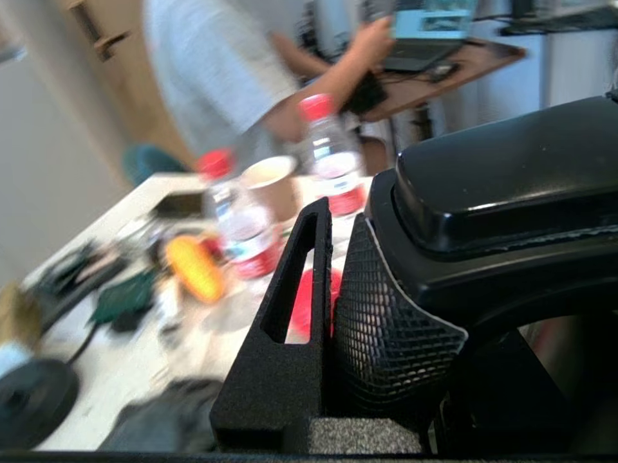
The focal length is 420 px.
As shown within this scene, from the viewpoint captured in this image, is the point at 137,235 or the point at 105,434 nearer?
the point at 105,434

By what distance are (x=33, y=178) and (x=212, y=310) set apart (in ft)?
5.122

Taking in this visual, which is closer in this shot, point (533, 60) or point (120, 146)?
point (533, 60)

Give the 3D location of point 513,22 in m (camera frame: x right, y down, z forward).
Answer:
(0.615, -0.631, 1.226)

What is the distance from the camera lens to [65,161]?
73.18 inches

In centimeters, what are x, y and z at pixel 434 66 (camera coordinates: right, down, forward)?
(35.8, -47.1, 118.0)

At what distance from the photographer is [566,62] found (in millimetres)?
1472

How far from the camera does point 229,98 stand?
74.3 cm

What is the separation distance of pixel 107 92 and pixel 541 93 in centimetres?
192.6

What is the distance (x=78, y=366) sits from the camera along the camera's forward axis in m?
0.550

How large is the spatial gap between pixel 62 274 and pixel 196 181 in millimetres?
316

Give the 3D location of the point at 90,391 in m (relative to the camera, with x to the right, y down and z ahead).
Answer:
(-0.260, 0.192, 0.511)

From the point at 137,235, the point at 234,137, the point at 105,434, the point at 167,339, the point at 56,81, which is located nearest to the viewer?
the point at 105,434

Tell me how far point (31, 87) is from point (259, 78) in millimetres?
1469

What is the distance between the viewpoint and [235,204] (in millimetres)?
453

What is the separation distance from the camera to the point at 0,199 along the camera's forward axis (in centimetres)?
163.9

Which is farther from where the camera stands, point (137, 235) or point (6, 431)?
point (137, 235)

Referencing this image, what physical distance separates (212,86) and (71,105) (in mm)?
1465

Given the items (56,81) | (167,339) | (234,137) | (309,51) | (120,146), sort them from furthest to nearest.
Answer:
1. (120,146)
2. (56,81)
3. (309,51)
4. (234,137)
5. (167,339)

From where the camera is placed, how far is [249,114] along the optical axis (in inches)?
29.17

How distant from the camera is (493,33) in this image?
4.145ft

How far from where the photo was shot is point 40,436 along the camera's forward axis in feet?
1.537

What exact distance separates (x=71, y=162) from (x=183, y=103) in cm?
131.9
